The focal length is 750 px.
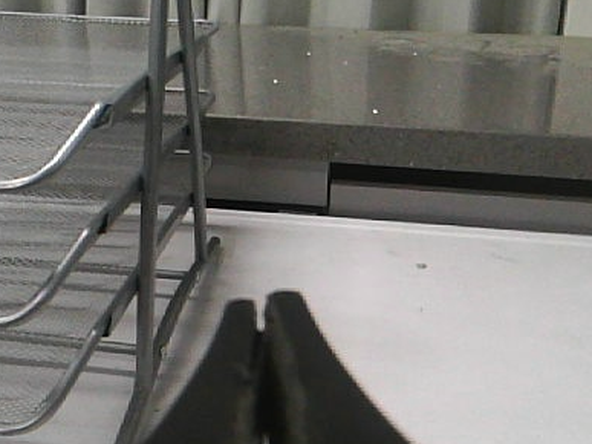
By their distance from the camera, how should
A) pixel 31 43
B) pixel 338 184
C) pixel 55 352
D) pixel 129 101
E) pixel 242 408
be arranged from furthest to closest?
1. pixel 338 184
2. pixel 31 43
3. pixel 55 352
4. pixel 129 101
5. pixel 242 408

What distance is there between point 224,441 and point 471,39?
1.187m

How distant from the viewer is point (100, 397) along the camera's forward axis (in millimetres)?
459

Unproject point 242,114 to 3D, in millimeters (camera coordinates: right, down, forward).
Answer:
(-50, -100, 694)

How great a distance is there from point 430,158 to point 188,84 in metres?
0.264

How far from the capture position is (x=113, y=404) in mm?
452

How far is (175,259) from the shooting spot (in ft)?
1.982

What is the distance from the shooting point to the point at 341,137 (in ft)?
2.224

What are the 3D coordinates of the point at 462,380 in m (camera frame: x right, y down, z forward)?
(0.104, 0.098, 0.493)

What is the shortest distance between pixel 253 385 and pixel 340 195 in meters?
0.626

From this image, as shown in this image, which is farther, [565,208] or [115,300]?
[565,208]

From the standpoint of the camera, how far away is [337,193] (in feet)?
2.329

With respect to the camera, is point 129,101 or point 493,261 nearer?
point 129,101

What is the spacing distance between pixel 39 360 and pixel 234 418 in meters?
0.432

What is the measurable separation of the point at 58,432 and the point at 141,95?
193mm

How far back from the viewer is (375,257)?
643mm

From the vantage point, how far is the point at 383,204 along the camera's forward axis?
0.709m

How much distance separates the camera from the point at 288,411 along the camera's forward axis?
84 mm

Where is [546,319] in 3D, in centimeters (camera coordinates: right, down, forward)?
(18.0, 6.9, 56.6)

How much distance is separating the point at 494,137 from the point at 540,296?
146 millimetres

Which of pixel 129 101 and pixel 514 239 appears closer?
pixel 129 101

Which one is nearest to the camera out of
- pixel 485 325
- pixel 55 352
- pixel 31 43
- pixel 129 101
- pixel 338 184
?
pixel 129 101

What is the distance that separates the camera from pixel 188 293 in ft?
1.797
